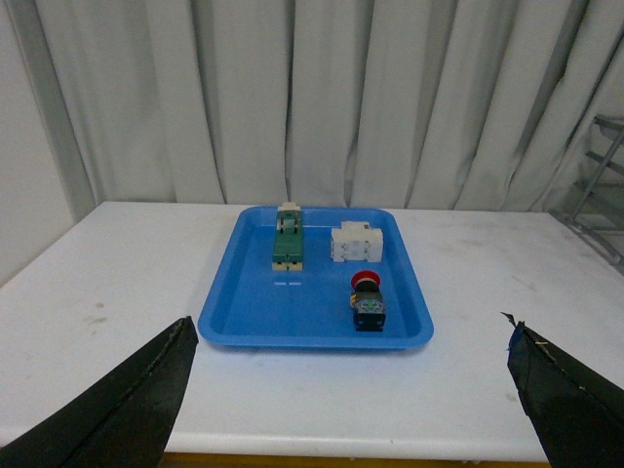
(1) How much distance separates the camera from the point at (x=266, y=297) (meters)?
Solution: 0.521 m
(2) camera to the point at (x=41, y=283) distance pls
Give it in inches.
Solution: 21.5 in
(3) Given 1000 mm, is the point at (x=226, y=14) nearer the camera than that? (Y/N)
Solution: Y
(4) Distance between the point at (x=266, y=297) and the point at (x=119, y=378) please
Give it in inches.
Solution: 17.7 in
